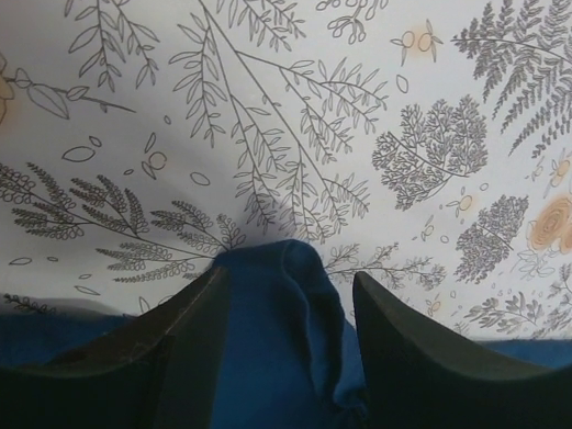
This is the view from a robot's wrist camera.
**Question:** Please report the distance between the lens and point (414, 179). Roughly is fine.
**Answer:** That's 8 in.

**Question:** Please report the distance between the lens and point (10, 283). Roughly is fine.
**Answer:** That's 5 in.

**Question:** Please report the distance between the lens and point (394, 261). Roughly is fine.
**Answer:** That's 9 in.

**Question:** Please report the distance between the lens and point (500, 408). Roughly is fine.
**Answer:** That's 2 in.

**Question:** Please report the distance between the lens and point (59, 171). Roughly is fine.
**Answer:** That's 5 in.

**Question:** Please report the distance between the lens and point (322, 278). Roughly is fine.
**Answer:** That's 8 in.

